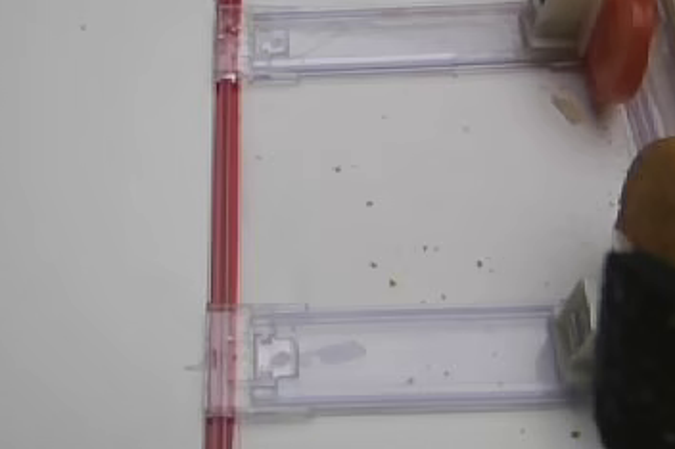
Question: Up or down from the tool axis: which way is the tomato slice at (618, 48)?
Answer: down

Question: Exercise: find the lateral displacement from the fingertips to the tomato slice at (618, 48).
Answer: 13 cm to the right

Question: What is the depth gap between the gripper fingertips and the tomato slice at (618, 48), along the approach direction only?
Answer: 22 cm

